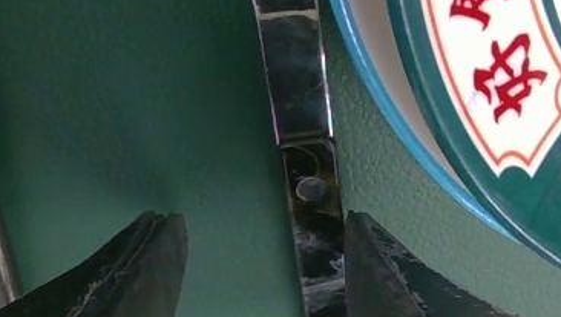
(1) From where this photo was taken, how far away is the spot at (334, 72)? Reply in plain English.
Solution: I'd estimate 14.2 cm.
(2) What is the distance between the camera and the spot at (331, 106)? Reply in plain English.
Solution: I'd estimate 14.0 cm.
(3) Out of the spot at (249, 176) and the spot at (235, 311), which is closer in? Reply in plain English.
Solution: The spot at (249, 176), it seems.
(4) Please tell me the depth of the spot at (22, 74) as seen from the camera. Reply in plain English.
Solution: About 14.0 cm from the camera.
